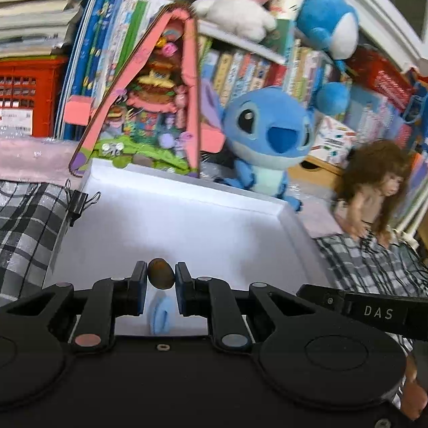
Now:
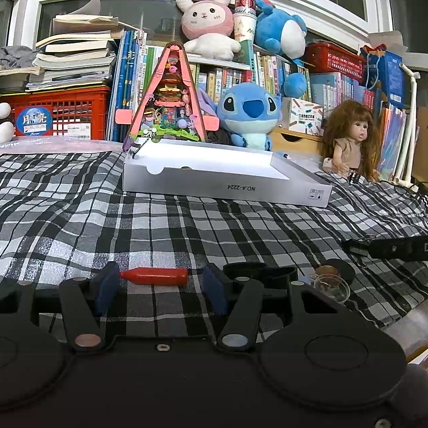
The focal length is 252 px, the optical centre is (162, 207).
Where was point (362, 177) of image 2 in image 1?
[373, 238]
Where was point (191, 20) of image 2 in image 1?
out of view
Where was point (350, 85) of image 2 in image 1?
[391, 114]
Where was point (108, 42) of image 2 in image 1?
out of view
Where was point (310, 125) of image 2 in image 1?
[334, 153]
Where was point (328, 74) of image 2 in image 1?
[372, 93]
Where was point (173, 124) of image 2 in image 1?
[151, 137]
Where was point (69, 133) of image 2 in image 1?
[4, 122]
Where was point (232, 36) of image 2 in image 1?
[267, 6]
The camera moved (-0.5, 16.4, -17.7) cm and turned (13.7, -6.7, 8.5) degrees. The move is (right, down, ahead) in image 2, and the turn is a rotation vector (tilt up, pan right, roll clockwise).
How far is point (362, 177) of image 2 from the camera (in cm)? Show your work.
Same point in image 1: (373, 238)
Lens distortion: too large to triangulate
Estimated depth ≈ 50.6 cm
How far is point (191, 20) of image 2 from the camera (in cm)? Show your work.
Same point in image 1: out of view, so can't triangulate
Estimated depth ≈ 59.2 cm
